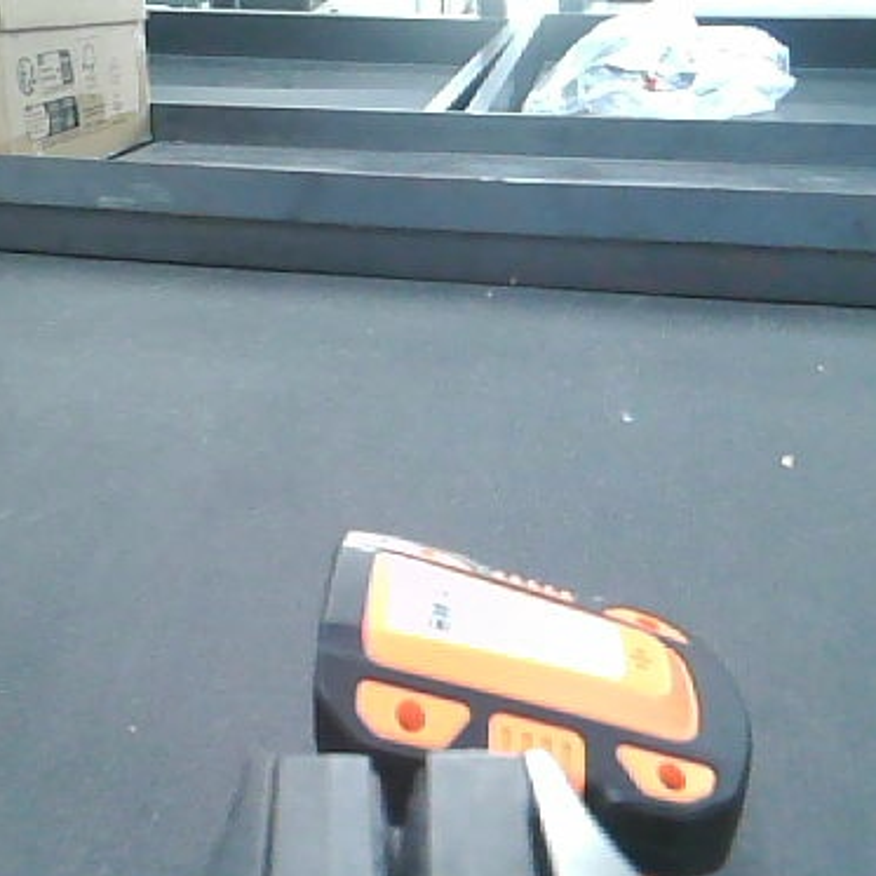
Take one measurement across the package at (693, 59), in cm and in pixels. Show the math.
Physical span ~ 28.5 cm
Edge pixels: (562, 59), (787, 59)
Span in pixels = 787 - 562 = 225 px
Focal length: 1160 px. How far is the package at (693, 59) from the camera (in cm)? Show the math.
Distance = focal length * physical span / span in pixels = 1160 * 28.5 / 225 = 146.9 cm
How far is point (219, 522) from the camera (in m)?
0.610
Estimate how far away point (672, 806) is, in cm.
24.8
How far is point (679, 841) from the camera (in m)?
0.251
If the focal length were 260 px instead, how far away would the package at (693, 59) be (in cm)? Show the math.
Distance = focal length * physical span / span in pixels = 260 * 28.5 / 225 = 32.9 cm
